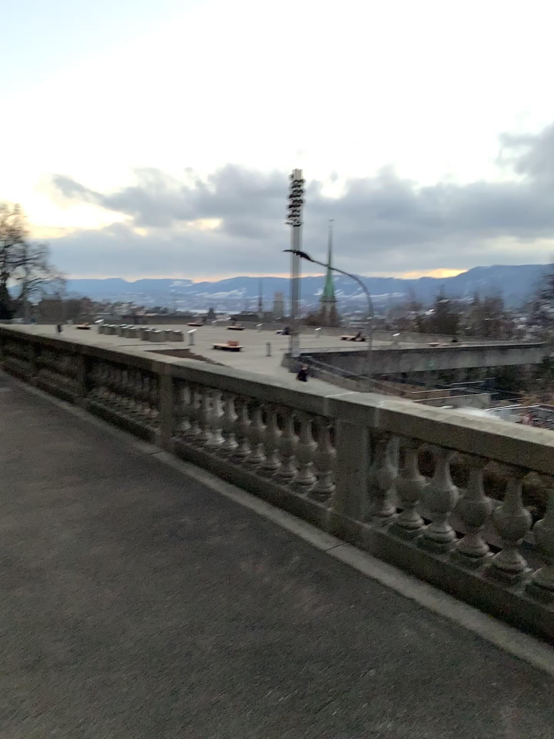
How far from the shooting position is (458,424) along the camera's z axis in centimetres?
364

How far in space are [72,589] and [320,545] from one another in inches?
68.9

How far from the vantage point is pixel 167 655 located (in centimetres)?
301

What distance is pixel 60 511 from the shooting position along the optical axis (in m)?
4.89

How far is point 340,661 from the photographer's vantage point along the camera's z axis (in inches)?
120

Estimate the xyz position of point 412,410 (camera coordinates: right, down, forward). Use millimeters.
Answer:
(889, 315, 3996)

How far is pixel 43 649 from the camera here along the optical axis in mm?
2992

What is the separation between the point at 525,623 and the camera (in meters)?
3.33

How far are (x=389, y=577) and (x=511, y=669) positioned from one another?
3.45 ft

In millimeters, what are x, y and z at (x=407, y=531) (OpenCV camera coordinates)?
(876, 1134, 4109)

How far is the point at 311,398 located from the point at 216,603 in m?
1.75

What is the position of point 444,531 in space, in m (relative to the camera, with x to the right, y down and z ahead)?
(1.04, 1.04, 3.78)

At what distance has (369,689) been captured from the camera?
2.82 m

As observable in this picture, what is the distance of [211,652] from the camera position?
306 centimetres

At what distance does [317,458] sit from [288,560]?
899mm

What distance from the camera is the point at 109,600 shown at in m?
3.53
